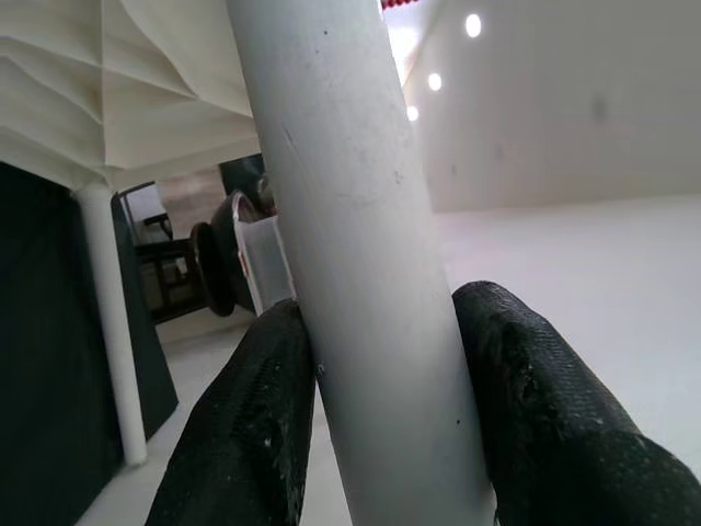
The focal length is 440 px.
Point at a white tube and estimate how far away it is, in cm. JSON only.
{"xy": [324, 92], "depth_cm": 7.3}
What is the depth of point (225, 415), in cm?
6.2
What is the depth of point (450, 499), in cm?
7.4
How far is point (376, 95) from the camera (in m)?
0.074
